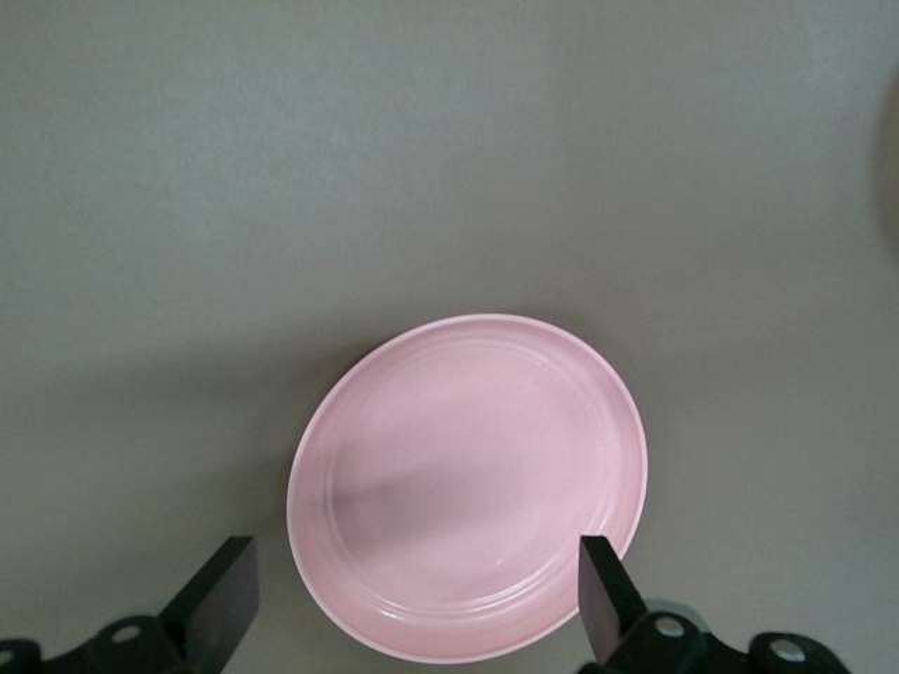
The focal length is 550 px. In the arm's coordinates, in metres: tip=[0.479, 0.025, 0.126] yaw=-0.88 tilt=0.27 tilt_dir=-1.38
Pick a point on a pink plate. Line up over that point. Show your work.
Pink plate: pixel (479, 443)
Spot straight below the gripper: (376, 411)
Gap right in the picture ≈ 0.056 m
Gap up in the picture ≈ -0.024 m
Picture right, in the arm's axes = (cos(yaw), sin(yaw)) = (cos(-0.88), sin(-0.88)) = (0.637, -0.771)
Picture up, in the arm's axes = (-sin(yaw), cos(yaw)) = (0.771, 0.637)
Move = gap right × picture right + gap up × picture up = 0.056 × (0.637, -0.771) + (-0.024) × (0.771, 0.637) = (0.017, -0.058) m
New position = tip + move = (0.479, 0.025) + (0.017, -0.058) = (0.496, -0.033) m
Distance to move = √(0.017² + (-0.058)²) = 0.060 m
Lined up already (within 0.02 m)? 0.060 ≥ 0.02, so no
